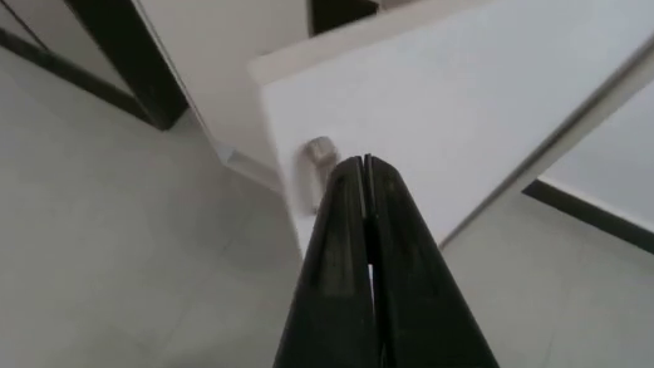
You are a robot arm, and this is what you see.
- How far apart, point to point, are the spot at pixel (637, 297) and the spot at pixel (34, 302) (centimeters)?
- That's roughly 144.9 cm.
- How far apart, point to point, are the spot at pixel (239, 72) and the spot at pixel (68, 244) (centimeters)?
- That's roughly 88.2 cm.
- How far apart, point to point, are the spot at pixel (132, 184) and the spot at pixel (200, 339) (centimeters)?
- That's roughly 47.0 cm.
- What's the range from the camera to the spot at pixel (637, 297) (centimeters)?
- Looks like 91.1 cm.
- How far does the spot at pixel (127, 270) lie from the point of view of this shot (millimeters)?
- Maybe 1049 mm.
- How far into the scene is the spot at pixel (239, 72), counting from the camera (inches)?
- I'd estimate 19.7 in.
